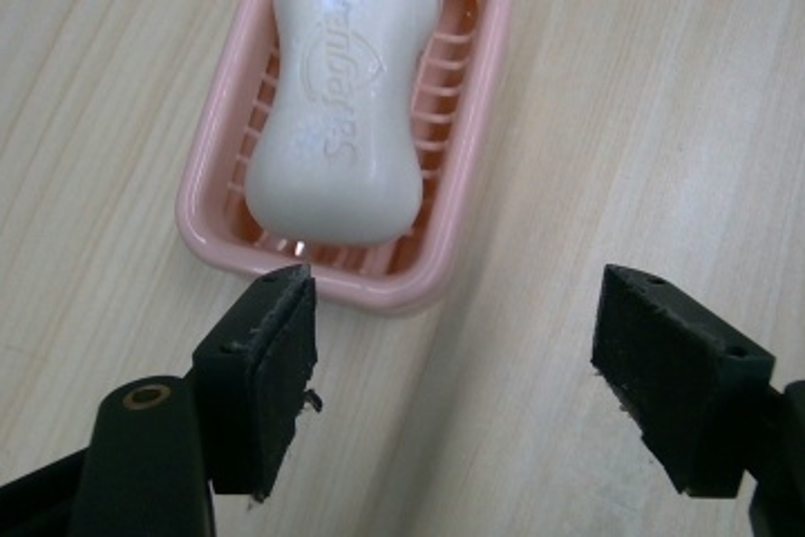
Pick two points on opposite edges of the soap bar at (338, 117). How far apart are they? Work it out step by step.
True size ≈ 3.8 cm
Endpoints: (271, 111), (411, 124)
Apparent size = √((411 − 271)² + (124 − 111)²) = 141 px
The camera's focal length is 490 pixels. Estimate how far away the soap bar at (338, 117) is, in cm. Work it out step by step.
Distance from the camera = focal length × true size ÷ apparent size = 490 × 3.8 ÷ 141 = 13.2 cm
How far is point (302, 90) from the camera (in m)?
0.13
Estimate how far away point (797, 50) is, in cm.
17.3
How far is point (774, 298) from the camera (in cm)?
16.2
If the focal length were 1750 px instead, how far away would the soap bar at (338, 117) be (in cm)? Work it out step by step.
Distance from the camera = focal length × true size ÷ apparent size = 1750 × 3.8 ÷ 141 = 47.2 cm
